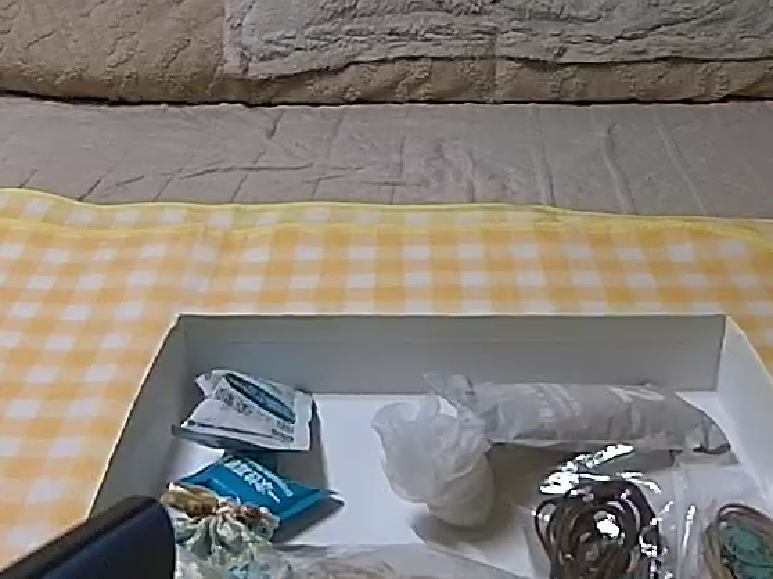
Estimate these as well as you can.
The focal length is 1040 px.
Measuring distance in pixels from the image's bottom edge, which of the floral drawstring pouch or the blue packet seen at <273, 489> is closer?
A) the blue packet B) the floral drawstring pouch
B) the floral drawstring pouch
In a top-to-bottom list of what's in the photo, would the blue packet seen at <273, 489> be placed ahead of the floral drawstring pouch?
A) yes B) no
A) yes
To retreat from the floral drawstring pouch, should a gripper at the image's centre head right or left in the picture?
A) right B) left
A) right
